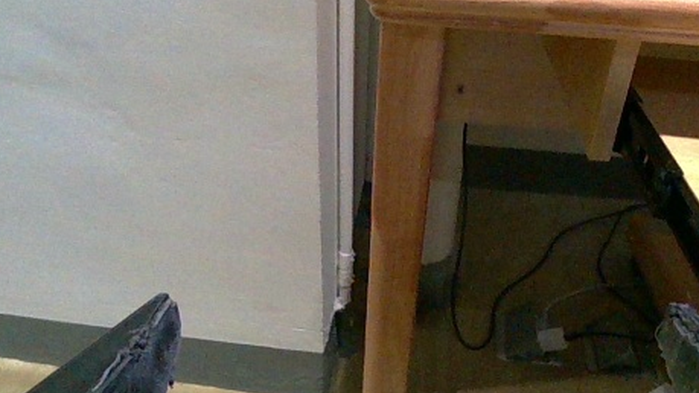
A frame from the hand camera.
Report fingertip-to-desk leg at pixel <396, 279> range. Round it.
35 cm.
